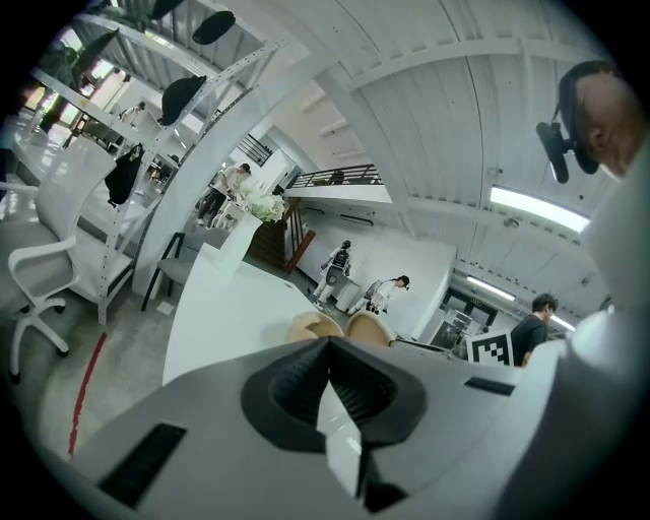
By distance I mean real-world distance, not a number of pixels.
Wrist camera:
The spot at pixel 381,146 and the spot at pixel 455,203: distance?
roughly 4.7 feet
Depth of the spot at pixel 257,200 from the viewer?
roughly 1.5 feet
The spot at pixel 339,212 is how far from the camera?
roughly 15.4 feet
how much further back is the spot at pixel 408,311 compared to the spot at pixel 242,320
roughly 7.9 feet
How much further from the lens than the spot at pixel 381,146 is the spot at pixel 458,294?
roughly 7.5 feet
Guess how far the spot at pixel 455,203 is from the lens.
roughly 6.1 feet
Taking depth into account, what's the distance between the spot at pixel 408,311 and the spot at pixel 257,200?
roughly 10.5 feet
